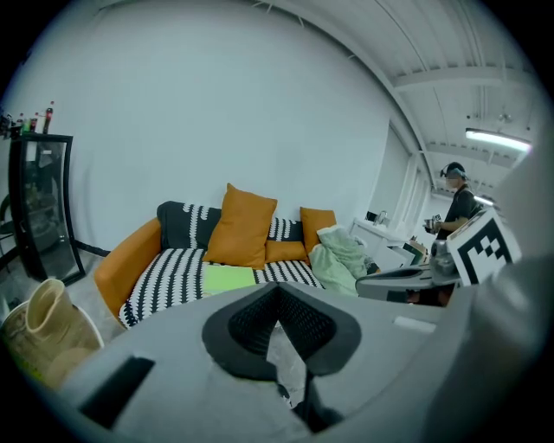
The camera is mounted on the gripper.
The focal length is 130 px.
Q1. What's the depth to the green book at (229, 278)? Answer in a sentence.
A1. The green book at (229, 278) has a depth from the camera of 600 millimeters.

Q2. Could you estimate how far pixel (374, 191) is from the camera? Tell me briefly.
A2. In camera coordinates, pixel (374, 191) has a depth of 1540 millimeters.

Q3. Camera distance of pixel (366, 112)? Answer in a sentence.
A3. As far as I can tell, pixel (366, 112) is 1099 millimeters from the camera.

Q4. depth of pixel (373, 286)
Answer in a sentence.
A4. In this image, the depth of pixel (373, 286) is roughly 120 millimeters.

